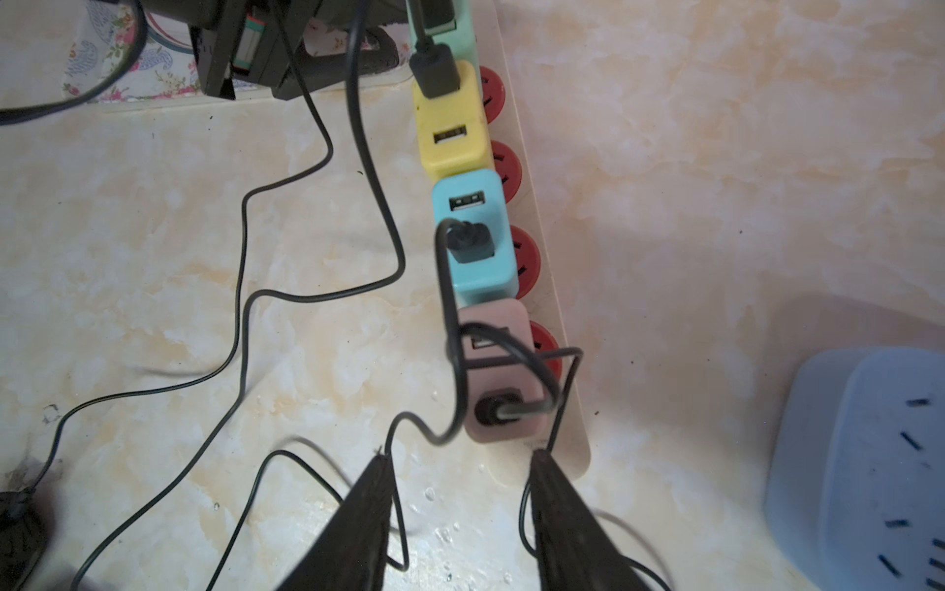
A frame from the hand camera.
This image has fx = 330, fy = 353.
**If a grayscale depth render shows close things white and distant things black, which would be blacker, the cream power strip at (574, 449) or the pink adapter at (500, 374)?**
The cream power strip.

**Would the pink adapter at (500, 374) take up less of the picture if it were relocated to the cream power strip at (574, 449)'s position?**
Yes.

